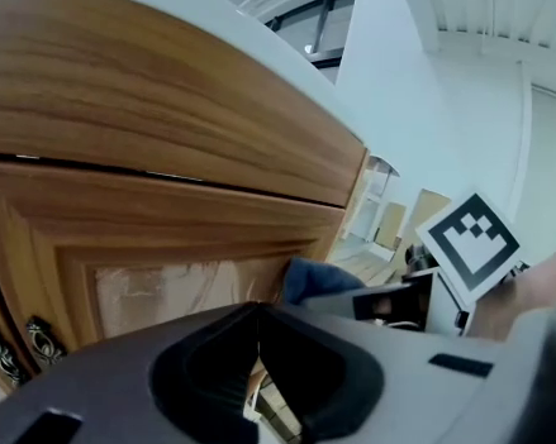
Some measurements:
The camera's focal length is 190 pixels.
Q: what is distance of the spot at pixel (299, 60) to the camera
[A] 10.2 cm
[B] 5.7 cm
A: [A]
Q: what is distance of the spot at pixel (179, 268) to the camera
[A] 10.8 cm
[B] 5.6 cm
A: [A]
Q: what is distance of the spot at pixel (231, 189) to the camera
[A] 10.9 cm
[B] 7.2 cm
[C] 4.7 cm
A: [A]
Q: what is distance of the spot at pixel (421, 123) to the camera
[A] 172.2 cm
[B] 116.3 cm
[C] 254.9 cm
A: [A]
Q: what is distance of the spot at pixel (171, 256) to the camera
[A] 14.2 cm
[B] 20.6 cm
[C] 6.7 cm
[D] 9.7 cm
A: [D]
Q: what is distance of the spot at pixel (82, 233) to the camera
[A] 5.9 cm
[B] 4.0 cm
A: [A]
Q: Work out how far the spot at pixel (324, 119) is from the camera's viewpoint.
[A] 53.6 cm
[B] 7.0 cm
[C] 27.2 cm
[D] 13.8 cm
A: [D]
